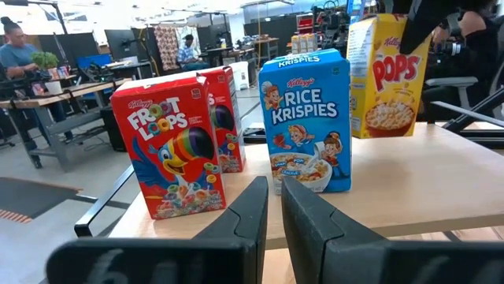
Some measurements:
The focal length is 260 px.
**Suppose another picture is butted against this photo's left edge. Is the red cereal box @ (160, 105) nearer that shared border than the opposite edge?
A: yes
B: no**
A

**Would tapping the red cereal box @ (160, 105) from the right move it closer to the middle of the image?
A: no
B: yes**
A

